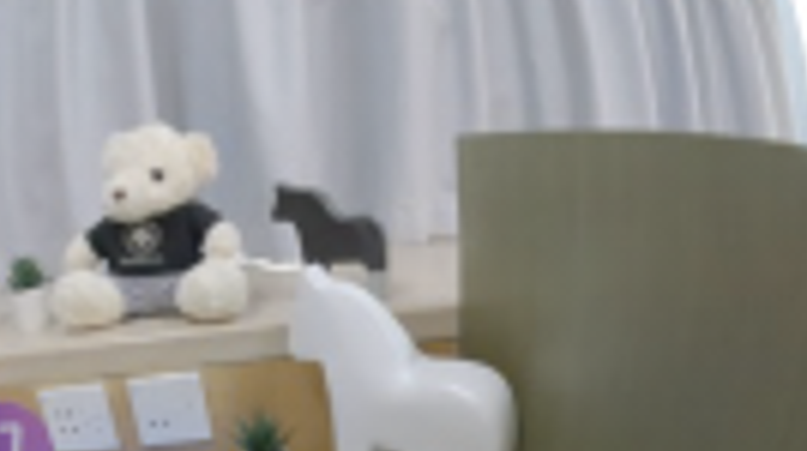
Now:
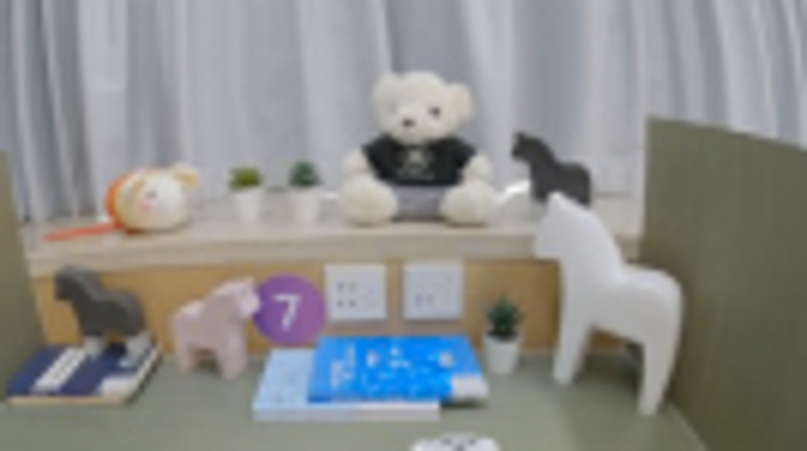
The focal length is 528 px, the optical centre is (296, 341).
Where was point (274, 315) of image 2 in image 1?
[1, 448]
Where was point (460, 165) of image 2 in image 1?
[200, 239]
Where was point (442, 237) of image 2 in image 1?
[176, 339]
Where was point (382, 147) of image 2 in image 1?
[104, 228]
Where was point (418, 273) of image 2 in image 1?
[146, 390]
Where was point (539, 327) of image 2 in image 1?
[322, 438]
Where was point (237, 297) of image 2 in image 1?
out of view
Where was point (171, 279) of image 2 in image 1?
out of view
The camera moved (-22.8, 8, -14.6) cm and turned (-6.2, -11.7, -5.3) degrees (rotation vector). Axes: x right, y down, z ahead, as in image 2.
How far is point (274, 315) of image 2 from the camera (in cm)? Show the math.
Match in image 1: (1, 448)
Lens distortion: too large to triangulate
Estimated depth ~ 82.2 cm
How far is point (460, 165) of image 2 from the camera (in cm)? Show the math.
Match in image 1: (200, 239)
Lens distortion: too large to triangulate
Estimated depth ~ 75.7 cm
